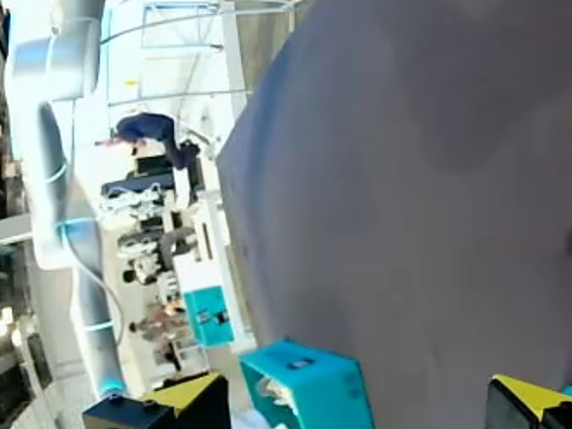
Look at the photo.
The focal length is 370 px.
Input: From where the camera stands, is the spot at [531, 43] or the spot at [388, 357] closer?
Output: The spot at [531, 43]
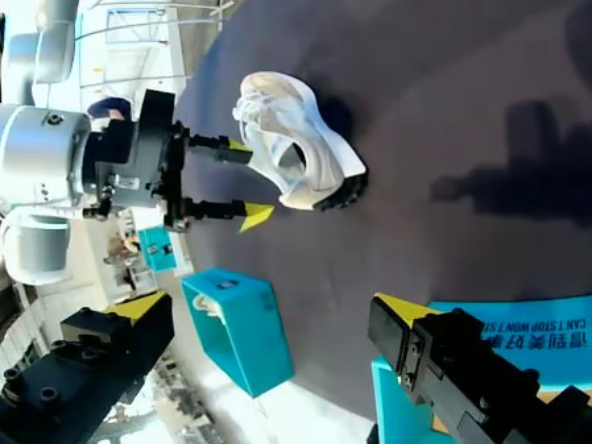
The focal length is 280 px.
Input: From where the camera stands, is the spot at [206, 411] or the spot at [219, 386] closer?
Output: The spot at [219, 386]
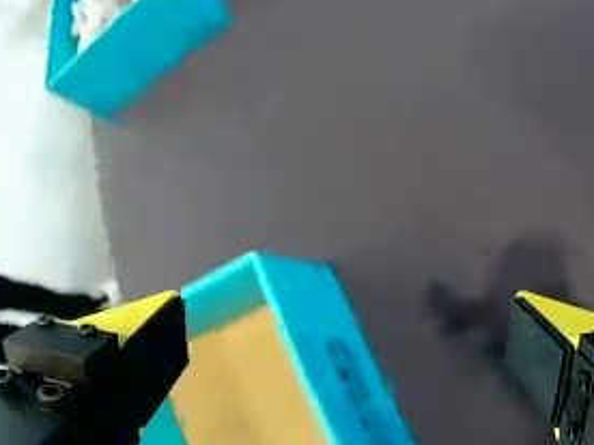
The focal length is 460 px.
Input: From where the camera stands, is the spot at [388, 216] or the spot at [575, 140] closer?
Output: The spot at [575, 140]
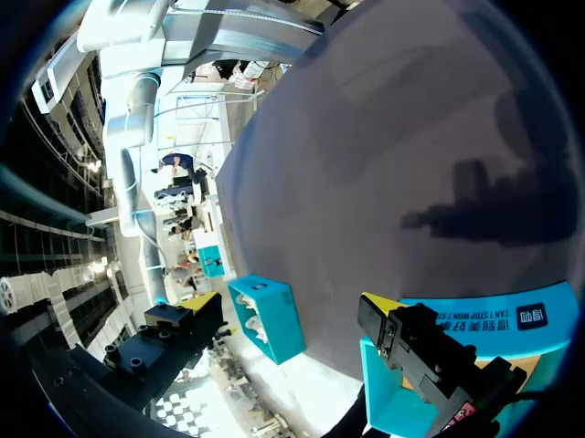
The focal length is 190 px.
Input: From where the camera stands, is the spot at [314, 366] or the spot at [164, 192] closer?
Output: The spot at [314, 366]
